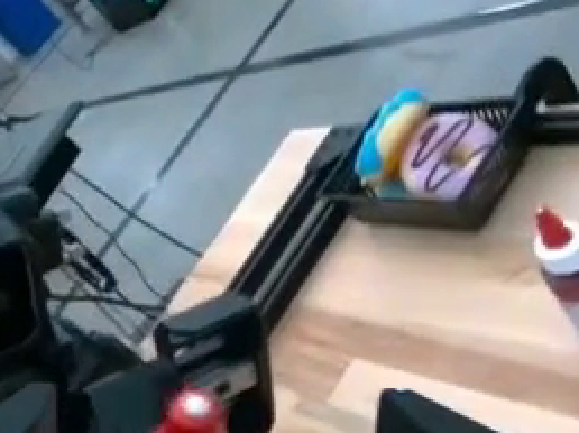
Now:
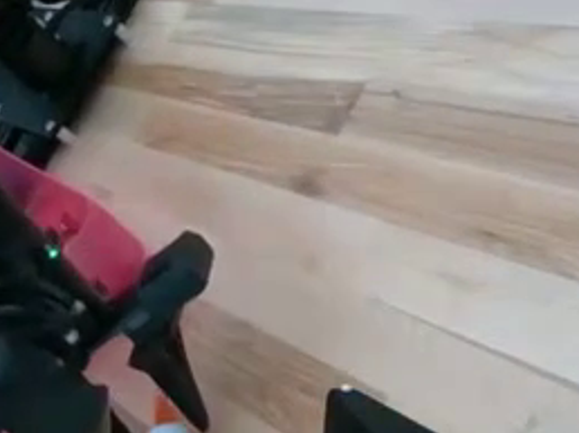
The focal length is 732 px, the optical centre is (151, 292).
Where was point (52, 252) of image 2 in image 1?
out of view
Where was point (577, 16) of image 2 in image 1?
out of view
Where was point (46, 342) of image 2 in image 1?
out of view
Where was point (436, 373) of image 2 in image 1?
out of view
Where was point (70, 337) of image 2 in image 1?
out of view
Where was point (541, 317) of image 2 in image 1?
out of view
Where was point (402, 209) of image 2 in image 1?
out of view
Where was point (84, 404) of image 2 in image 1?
on the gripper
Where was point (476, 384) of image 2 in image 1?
out of view
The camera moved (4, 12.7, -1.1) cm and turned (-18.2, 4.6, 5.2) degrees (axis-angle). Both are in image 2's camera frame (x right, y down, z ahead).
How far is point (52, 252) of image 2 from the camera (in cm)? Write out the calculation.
Match in image 1: out of view, so can't triangulate
Depth ≈ 39.3 cm
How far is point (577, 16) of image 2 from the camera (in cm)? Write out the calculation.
Match in image 1: out of view, so can't triangulate
Depth ≈ 38.5 cm
